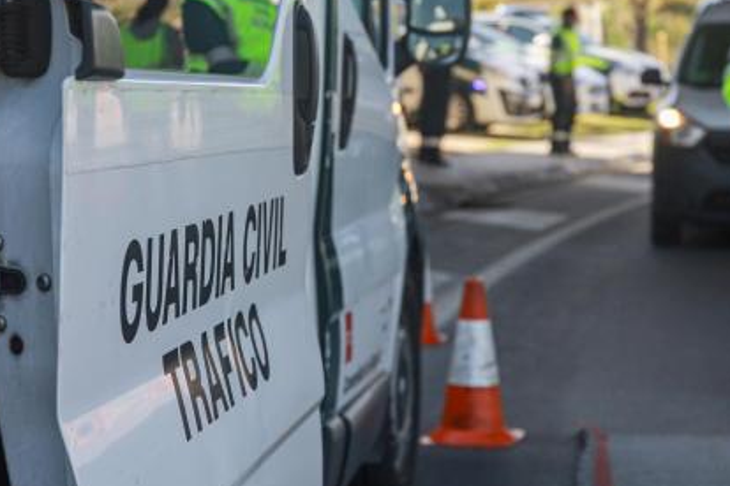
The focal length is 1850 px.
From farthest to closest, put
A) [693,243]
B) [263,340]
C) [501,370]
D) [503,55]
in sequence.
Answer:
1. [503,55]
2. [693,243]
3. [501,370]
4. [263,340]

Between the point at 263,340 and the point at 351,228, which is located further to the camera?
the point at 351,228

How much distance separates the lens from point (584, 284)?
11375mm

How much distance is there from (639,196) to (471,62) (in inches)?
281

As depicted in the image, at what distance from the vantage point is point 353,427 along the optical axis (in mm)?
4592

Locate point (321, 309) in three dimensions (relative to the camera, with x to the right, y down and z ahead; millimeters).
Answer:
(-98, 151, 4218)

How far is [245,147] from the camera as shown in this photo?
3313 mm

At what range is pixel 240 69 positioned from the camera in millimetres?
3412

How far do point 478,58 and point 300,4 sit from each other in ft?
70.1

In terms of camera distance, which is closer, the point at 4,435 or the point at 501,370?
the point at 4,435

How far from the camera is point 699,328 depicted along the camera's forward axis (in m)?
9.59

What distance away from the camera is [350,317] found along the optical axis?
4644mm

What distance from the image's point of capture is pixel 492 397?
22.4 ft

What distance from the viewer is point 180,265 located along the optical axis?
2.93m

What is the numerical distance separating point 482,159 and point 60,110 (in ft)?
62.2

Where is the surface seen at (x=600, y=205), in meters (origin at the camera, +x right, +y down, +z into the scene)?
(2.17, -0.35, 17.05)

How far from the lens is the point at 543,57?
2675cm

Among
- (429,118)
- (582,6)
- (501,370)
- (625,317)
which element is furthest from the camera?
(582,6)

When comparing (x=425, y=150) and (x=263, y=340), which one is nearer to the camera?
(x=263, y=340)

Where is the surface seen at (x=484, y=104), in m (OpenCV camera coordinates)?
(1.63, -1.89, 25.34)

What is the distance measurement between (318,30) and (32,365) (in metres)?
1.76

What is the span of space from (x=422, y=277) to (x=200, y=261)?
10.3 ft

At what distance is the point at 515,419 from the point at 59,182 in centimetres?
509
